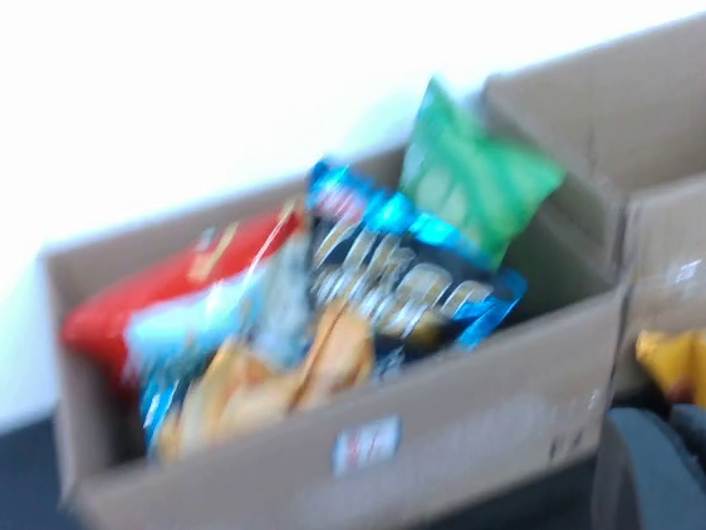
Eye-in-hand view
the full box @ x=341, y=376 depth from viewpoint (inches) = 14.3
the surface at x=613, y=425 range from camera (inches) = 4.1
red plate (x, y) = no red plate in view
